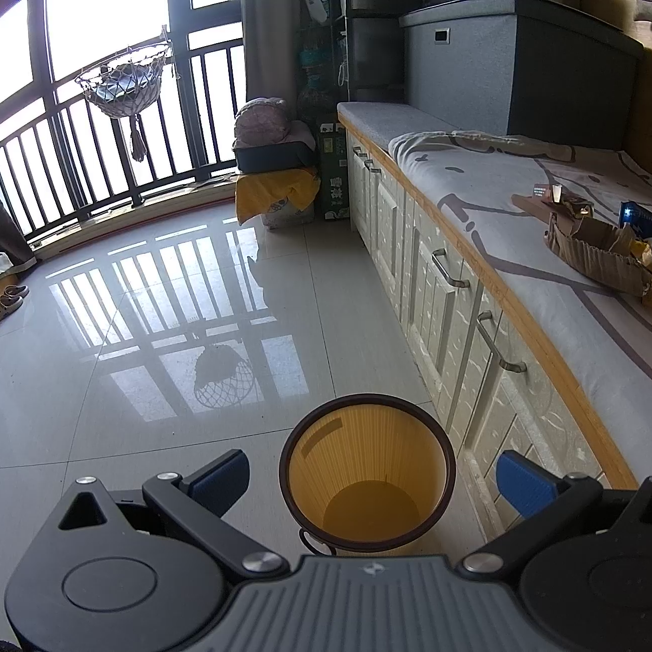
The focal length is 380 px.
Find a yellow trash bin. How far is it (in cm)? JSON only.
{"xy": [369, 477], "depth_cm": 73.7}
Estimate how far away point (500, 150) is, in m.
0.60
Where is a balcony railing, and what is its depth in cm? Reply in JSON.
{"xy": [98, 151], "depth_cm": 140.5}
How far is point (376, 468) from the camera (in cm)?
71.7
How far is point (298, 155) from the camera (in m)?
1.29
